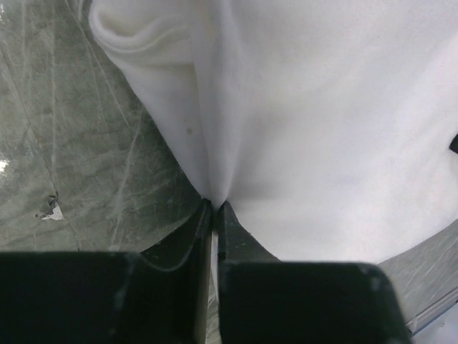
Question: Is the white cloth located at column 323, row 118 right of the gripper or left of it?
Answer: Right

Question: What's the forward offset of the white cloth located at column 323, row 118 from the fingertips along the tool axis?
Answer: 0.036m

